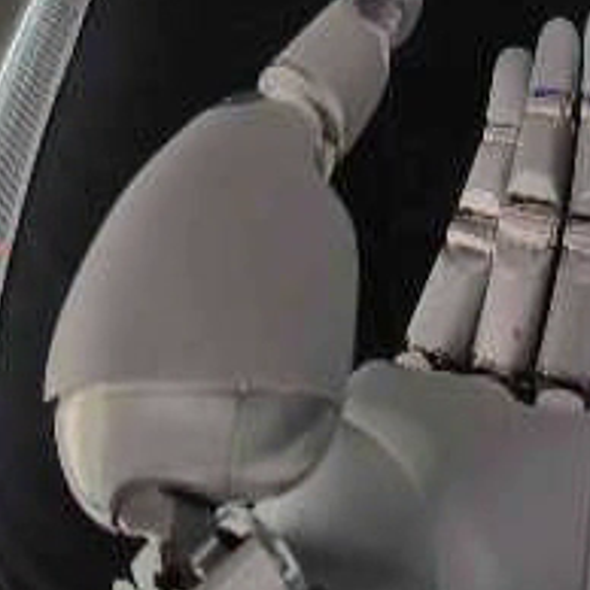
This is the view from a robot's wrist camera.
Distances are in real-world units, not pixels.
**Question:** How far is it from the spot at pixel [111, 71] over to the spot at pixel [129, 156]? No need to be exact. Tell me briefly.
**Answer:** Close to 0.4 metres.

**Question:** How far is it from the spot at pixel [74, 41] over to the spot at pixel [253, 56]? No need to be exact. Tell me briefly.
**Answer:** Close to 1.2 metres.

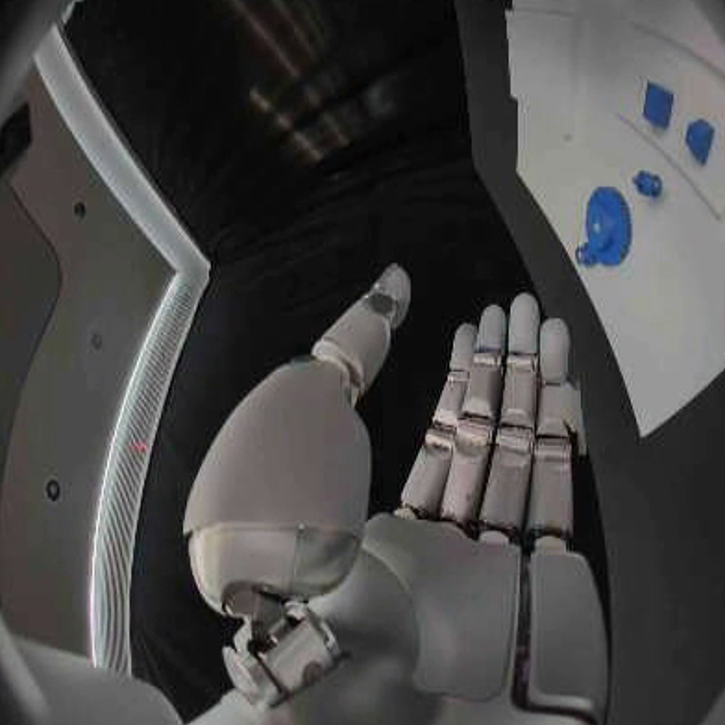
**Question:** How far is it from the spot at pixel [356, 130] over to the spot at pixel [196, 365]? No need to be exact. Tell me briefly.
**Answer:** Close to 1.3 metres.

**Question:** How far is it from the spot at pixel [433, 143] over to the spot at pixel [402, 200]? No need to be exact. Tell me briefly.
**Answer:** Close to 0.3 metres.

